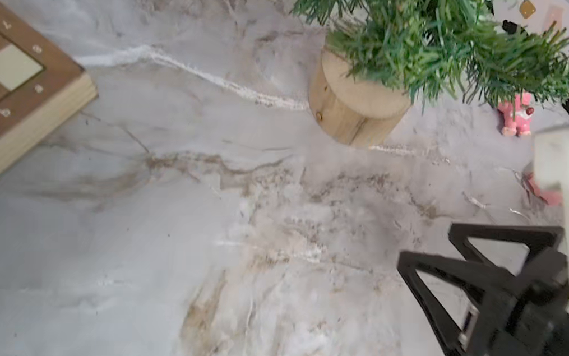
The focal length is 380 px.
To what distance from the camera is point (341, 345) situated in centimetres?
29.7

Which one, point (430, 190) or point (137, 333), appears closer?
point (137, 333)

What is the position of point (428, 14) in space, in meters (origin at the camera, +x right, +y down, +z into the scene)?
(0.072, -0.075, 0.185)

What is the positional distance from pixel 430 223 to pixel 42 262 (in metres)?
0.315

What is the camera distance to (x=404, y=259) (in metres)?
0.236

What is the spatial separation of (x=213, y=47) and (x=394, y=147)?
196mm

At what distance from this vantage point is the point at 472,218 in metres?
0.363

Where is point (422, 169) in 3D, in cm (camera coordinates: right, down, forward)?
(14.5, -0.9, 37.7)

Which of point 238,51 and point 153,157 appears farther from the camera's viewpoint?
point 238,51

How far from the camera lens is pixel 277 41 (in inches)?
15.93

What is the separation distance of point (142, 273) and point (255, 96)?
0.575 feet

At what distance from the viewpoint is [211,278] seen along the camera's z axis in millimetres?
305

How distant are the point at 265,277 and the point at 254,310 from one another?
2.5cm

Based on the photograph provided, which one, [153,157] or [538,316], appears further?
[153,157]

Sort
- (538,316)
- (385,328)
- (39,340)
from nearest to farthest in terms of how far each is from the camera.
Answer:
(538,316) < (39,340) < (385,328)

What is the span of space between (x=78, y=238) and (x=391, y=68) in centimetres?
24.7

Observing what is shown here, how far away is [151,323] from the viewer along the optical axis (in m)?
0.287

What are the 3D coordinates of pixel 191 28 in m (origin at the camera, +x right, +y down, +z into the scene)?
(-0.080, -0.127, 0.392)

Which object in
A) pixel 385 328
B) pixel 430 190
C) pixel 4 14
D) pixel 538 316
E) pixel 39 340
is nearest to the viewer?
pixel 538 316

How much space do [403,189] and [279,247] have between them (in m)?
0.137

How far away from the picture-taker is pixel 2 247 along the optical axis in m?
0.295

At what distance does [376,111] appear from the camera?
0.323 metres

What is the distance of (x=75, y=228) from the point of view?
0.306 metres
